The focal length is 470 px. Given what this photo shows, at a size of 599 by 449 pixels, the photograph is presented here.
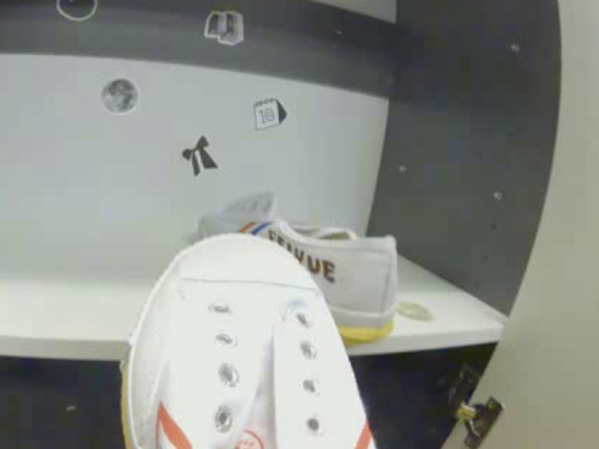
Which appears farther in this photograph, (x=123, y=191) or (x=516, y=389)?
(x=123, y=191)

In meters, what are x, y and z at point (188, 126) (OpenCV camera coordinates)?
(-0.130, -0.136, 0.537)

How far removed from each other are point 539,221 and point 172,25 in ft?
1.512

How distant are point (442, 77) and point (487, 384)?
1.285 ft

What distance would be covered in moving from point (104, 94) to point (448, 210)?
420 mm

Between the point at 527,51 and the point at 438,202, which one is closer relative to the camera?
the point at 527,51

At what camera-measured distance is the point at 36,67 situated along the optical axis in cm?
42.5

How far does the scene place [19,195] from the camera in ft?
1.497

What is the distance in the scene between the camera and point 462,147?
0.498 meters

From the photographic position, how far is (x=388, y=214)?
2.027ft

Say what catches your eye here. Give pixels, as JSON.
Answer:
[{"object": "held shoe", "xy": [243, 396]}]

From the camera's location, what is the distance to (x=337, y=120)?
0.640 meters

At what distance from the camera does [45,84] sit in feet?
1.435

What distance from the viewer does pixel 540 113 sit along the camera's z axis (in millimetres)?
406

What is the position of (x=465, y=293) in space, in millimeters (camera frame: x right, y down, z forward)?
(185, 81, 480)

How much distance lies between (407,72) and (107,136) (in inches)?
15.68

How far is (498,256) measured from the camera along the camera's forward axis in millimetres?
447
